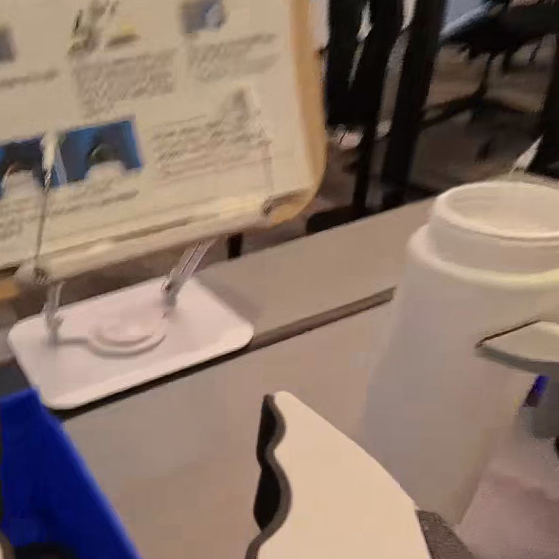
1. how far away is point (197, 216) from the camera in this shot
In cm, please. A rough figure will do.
Looks like 46 centimeters.
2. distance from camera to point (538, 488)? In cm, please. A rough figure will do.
Roughly 42 centimeters.
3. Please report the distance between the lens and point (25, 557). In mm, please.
Roughly 293 millimeters.
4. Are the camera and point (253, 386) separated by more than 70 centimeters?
no
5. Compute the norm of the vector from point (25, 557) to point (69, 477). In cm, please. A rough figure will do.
Best guess: 8 centimeters.
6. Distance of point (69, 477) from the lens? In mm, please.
The camera is 281 millimeters from point (69, 477).
